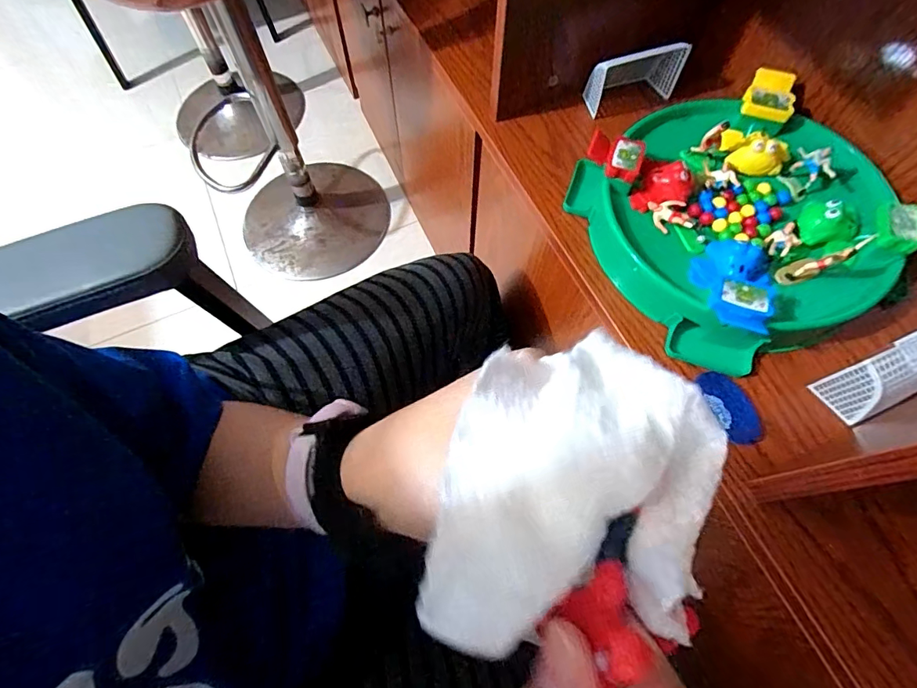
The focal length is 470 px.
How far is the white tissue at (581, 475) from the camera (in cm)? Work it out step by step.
Opposite edges: (505, 347), (505, 658)
True size ≈ 8.0 cm
Apparent size = 658 - 347 = 311 px
Distance from the camera = focal length · true size / apparent size = 470 · 8.0 / 311 = 12.1 cm
